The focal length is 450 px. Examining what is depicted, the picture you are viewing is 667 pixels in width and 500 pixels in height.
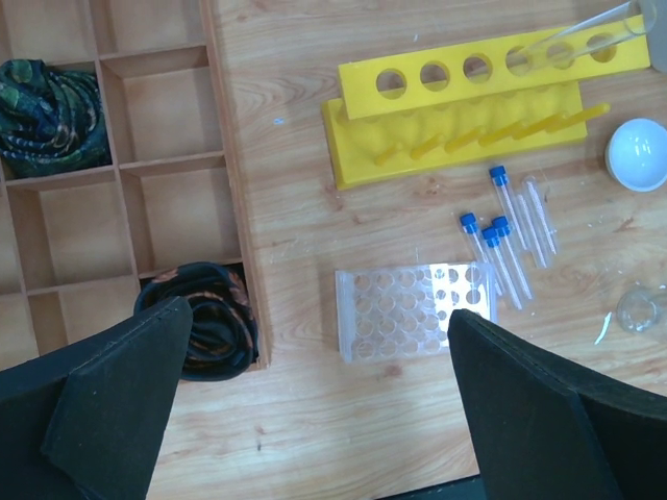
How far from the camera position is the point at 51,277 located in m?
0.367

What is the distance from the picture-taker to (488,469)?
4.48 inches

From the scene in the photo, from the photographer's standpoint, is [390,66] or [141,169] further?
[141,169]

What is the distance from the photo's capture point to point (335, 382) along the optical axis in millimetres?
407

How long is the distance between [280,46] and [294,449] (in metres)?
0.360

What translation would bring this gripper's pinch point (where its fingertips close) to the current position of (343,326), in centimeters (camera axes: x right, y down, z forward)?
(1.3, 4.3, 22.5)

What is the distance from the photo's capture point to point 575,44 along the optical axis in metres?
0.327

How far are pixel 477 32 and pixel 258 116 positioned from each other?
214mm

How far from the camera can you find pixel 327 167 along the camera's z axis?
402 mm

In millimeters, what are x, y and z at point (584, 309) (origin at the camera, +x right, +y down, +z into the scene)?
(238, 57, 433)

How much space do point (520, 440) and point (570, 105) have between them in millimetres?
400

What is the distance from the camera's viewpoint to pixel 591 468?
7.1 cm

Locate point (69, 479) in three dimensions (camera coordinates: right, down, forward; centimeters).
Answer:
(-4.8, 4.2, 7.9)

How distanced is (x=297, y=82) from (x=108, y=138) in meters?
0.164

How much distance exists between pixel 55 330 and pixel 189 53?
250 mm

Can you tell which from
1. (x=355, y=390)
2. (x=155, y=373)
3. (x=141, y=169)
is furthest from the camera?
(x=355, y=390)

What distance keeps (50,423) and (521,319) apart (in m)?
0.419

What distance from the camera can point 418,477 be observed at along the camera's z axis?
1.371ft

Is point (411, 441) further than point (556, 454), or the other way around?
point (411, 441)

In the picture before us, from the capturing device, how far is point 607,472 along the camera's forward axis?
0.221 feet

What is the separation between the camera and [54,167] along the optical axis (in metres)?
0.320

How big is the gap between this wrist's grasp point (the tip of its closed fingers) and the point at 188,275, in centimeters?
19.3

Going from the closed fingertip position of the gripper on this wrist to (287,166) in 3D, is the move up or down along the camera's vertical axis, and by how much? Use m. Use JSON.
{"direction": "up", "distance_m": 0.094}

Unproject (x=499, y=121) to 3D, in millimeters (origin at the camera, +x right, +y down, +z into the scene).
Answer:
(148, -115, 406)

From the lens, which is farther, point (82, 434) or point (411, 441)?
point (411, 441)

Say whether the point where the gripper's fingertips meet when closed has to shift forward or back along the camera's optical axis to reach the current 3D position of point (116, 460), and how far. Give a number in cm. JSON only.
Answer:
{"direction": "back", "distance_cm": 5.2}

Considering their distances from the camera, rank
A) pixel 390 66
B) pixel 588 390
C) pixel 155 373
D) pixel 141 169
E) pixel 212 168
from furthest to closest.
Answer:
pixel 212 168 → pixel 141 169 → pixel 390 66 → pixel 155 373 → pixel 588 390
